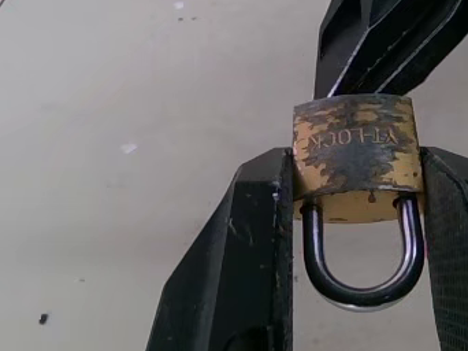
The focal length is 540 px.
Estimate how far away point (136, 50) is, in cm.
24.8
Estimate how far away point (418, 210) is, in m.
0.093
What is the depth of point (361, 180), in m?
0.091
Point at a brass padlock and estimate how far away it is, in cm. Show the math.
Location: (356, 146)
Opposite edges: (356, 94), (362, 308)
Apparent span = √((362 − 356)² + (308 − 94)²) = 214 px
Actual span ≈ 3.7 cm
Distance = focal length × actual span / apparent span = 540 × 3.7 / 214 = 9.3 cm
